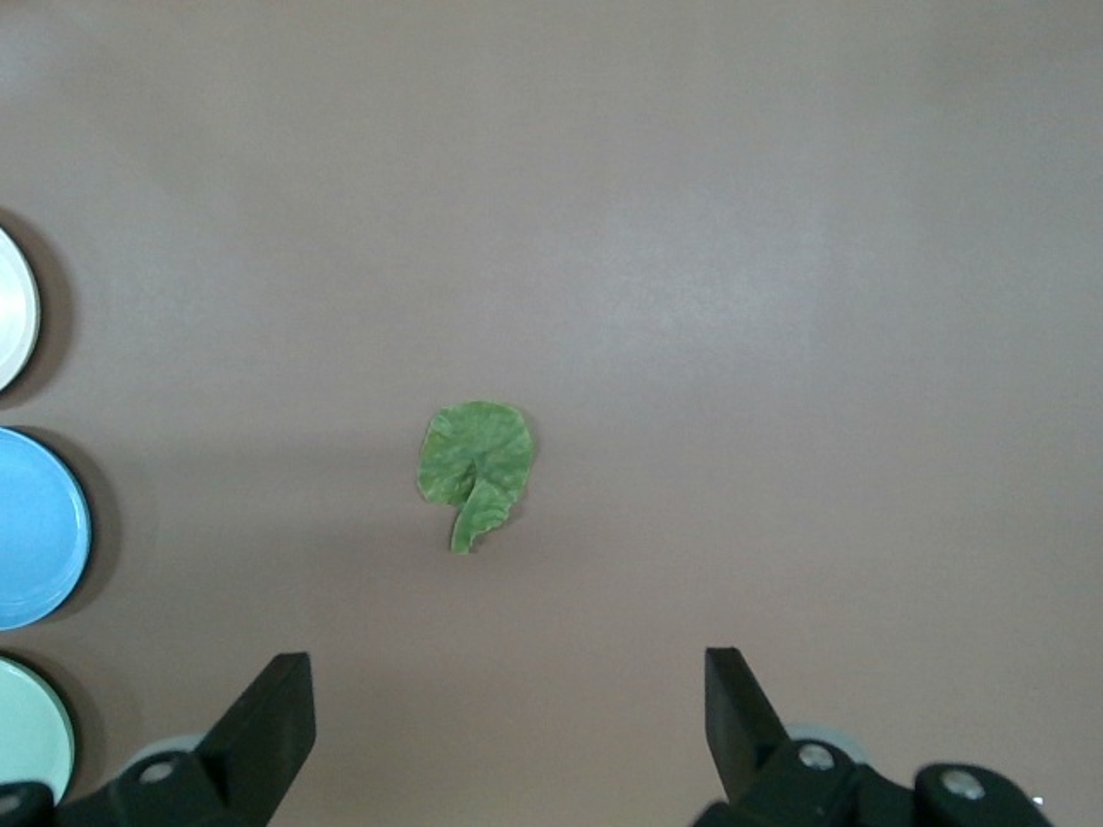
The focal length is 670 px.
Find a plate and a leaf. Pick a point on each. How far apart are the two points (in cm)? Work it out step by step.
Plate: at (43, 507), depth: about 64.0 cm
Leaf: at (476, 452), depth: about 62.7 cm
Difference across the image: about 42.5 cm
Depth difference = 64.0 - 62.7 = 1.3 cm
Straight-line distance = sqrt(difference across the image^2 + depth difference^2) = sqrt(42.5^2 + 1.3^2) = 42.5 cm
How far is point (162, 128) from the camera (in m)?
0.611
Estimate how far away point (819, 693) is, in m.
0.642
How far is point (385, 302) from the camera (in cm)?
62.0
